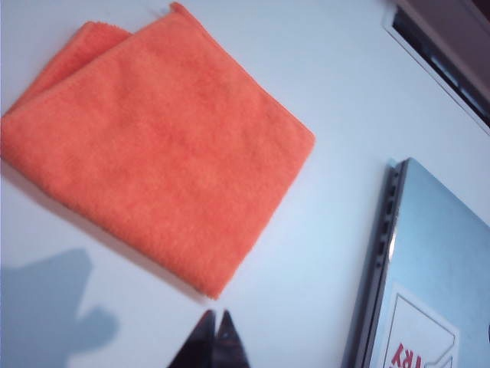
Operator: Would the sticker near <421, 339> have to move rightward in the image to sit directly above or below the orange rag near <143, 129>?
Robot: no
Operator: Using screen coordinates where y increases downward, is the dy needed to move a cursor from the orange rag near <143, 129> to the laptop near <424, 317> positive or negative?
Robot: positive
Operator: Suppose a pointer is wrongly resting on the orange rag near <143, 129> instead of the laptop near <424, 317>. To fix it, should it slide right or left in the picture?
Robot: right
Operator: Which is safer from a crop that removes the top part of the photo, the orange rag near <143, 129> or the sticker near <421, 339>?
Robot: the sticker
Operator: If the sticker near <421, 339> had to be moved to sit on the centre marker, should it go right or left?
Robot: left
